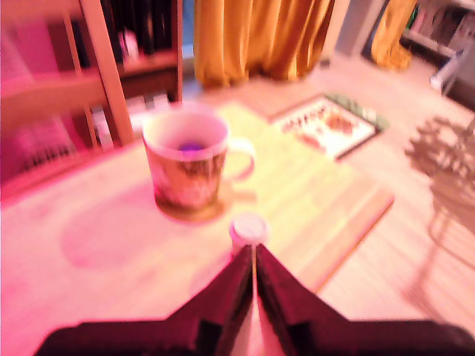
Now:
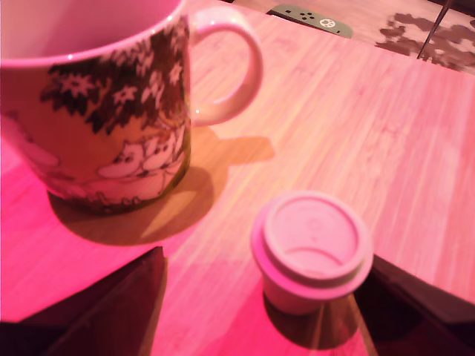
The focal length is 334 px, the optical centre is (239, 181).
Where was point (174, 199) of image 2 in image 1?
[207, 210]
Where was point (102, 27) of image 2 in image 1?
[195, 133]
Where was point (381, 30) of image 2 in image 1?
[417, 128]
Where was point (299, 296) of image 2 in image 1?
[240, 244]
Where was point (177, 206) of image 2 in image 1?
[207, 213]
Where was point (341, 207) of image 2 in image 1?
[264, 221]
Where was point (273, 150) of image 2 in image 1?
[258, 199]
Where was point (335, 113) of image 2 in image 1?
[294, 189]
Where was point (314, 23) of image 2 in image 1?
[357, 111]
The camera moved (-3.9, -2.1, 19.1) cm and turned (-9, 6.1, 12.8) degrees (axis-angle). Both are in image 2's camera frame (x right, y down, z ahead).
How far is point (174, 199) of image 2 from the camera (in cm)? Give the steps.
In image 1: (207, 210)
Lens distortion: small
Corrected for the turn = (207, 210) rotated by (9, -6.1, -12.8) degrees = (172, 168)
Parallax in y = 168 - 199 = -31 px
Pixels from centre = 168 - 181 = -13 px
Depth = (focal length * move down - pixels from centre * move ahead) / parallax = (334 * (-2.1) - (-13) * 19.1) / (-31) = (-701.4 - (-248.3)) / (-31) = -453.1 / (-31) = 14.6 cm
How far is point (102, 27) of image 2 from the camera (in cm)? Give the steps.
In image 1: (195, 133)
Lens distortion: small
Corrected for the turn = (195, 133) rotated by (9, -6.1, -12.8) degrees = (140, 92)
Parallax in y = 92 - 27 = 65 px
Pixels from centre = 92 - 181 = -89 px
Depth = (focal length * move down - pixels from centre * move ahead) / parallax = (334 * (-2.1) - (-89) * 19.1) / 65 = (-701.4 - (-1699.9)) / 65 = 998.5 / 65 = 15.4 cm
